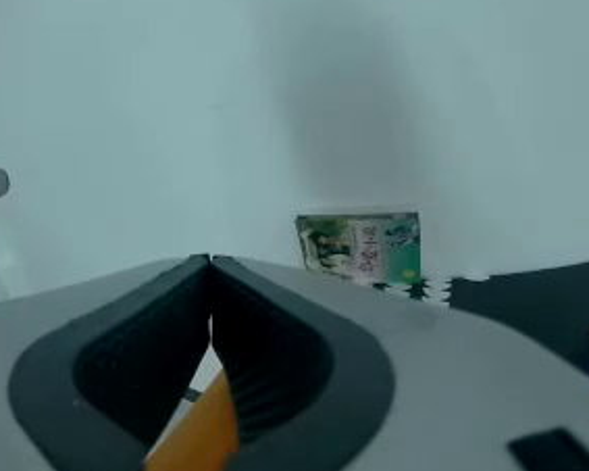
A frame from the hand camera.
1. Do you see a green-covered book anywhere?
yes
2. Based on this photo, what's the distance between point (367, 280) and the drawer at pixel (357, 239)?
I don't see any drawer in this image.
